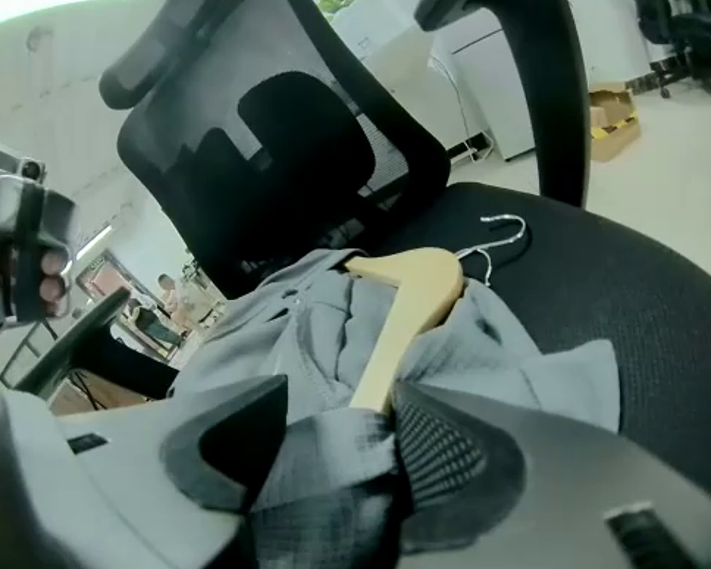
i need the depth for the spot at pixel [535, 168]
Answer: 90.7cm
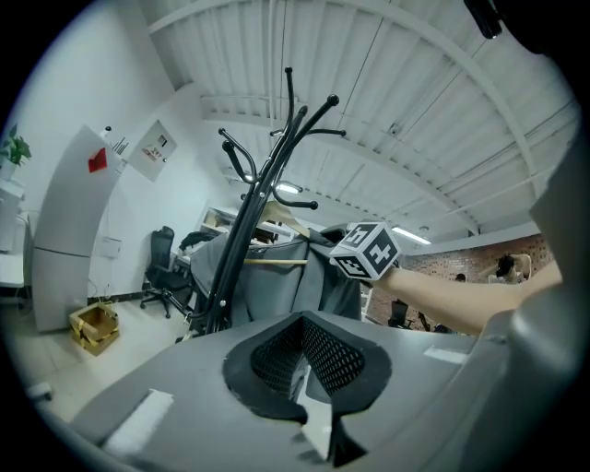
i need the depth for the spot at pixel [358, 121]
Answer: 125.0cm
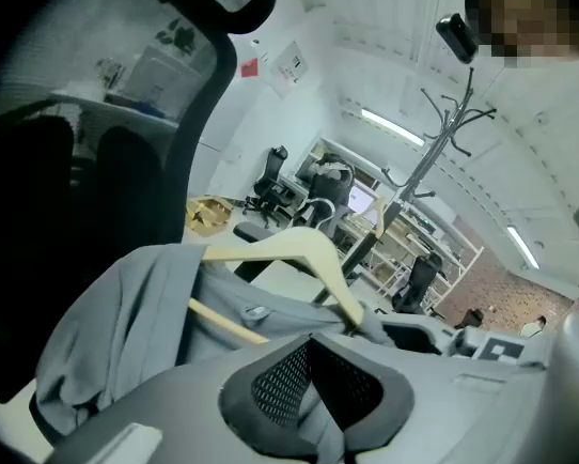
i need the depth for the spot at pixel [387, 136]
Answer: 308.0cm
